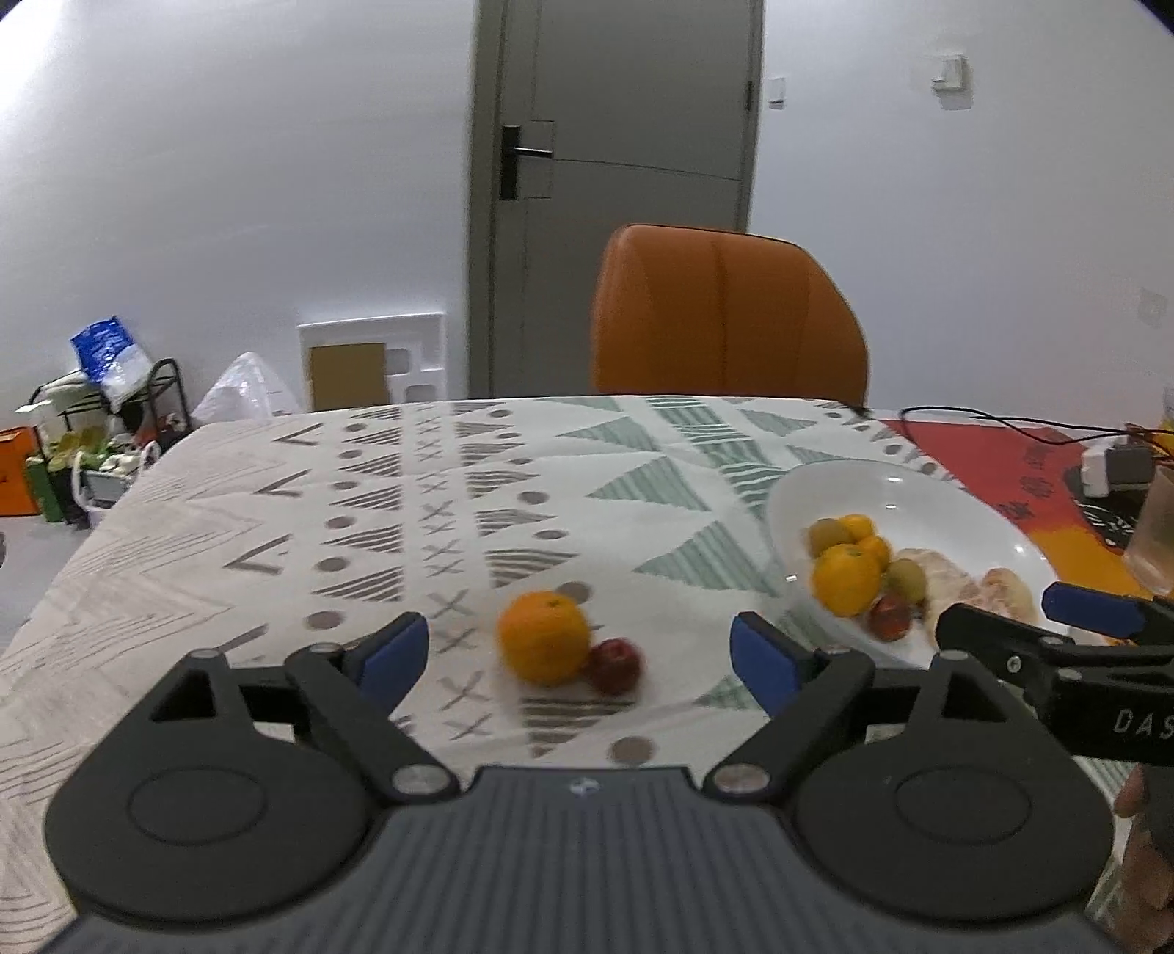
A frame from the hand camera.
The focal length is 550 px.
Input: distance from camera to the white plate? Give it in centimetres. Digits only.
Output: 32.0
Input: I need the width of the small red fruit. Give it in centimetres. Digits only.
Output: 2.6
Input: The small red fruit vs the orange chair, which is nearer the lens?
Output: small red fruit
